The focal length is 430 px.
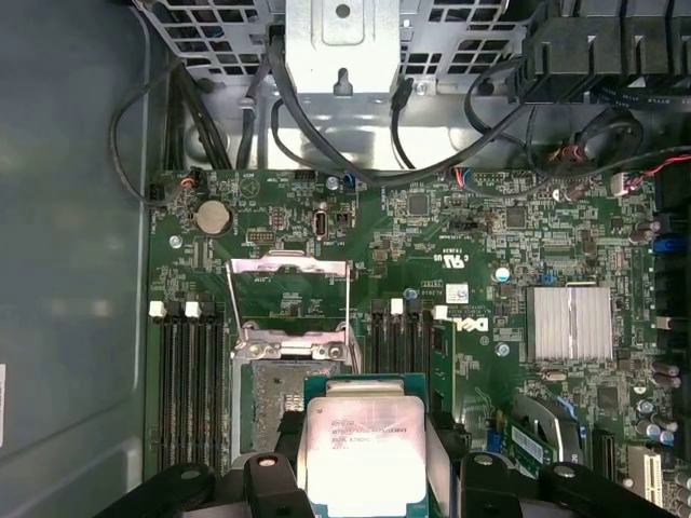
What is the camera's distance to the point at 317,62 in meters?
0.179

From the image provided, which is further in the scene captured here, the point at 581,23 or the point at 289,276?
the point at 289,276

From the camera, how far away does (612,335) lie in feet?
0.817

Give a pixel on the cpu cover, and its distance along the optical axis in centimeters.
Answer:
(293, 345), 24.8 centimeters

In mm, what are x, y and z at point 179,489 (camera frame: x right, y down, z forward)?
(-38, 52, 98)

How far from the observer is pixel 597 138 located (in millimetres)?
261

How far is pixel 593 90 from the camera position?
0.650 feet

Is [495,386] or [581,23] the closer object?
[581,23]

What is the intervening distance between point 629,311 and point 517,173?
0.105m

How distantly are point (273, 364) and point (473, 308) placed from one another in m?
0.121

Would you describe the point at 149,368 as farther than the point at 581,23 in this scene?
Yes

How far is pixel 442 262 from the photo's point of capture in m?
0.254

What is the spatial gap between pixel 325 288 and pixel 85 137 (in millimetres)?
144

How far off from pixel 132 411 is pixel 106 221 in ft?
0.354

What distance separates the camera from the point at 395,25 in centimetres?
18.0

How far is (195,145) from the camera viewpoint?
10.90 inches

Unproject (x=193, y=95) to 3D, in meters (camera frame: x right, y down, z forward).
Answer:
(-0.094, -0.107, 0.269)

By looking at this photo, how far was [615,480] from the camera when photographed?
0.237 meters
